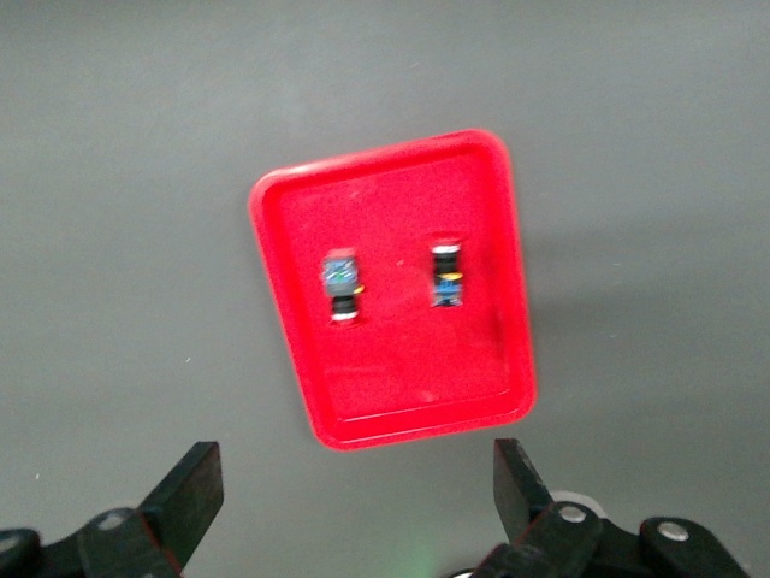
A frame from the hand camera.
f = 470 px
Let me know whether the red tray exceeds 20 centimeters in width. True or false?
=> True
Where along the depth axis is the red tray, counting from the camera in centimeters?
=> 50.1 centimeters
